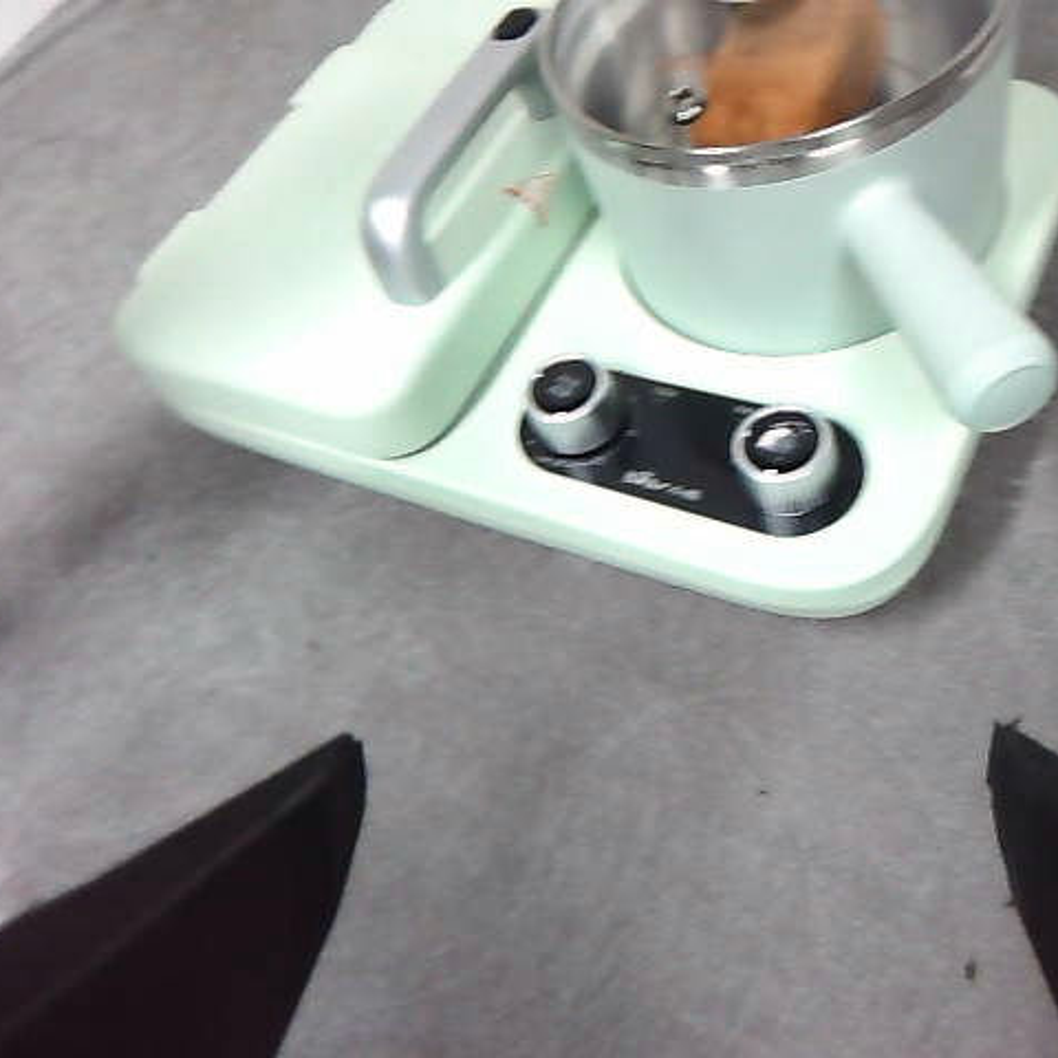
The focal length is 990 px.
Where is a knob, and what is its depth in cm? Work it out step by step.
Pixel: (783, 446)
Opposite edges: (732, 460), (836, 460)
Apparent size = 836 - 732 = 104 px
Actual size ~ 3.4 cm
Distance from the camera = focal length * actual size / apparent size = 990 * 3.4 / 104 = 32.4 cm
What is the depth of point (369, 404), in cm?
36.9
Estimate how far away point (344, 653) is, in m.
0.413
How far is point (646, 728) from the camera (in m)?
0.363
